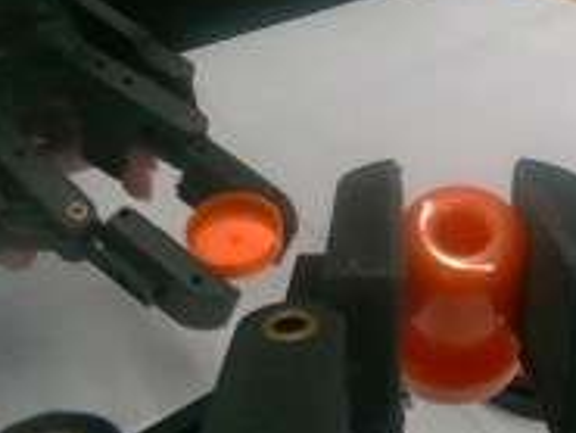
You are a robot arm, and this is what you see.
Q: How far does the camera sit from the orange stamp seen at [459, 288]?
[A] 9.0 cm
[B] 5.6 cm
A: A
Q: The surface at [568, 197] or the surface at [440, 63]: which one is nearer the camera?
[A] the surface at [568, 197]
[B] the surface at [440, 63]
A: A
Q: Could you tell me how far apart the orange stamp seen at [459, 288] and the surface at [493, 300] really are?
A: 0.5 cm
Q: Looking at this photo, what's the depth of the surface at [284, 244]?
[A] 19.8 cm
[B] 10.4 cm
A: A
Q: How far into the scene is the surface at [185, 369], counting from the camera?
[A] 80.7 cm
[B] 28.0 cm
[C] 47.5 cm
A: B
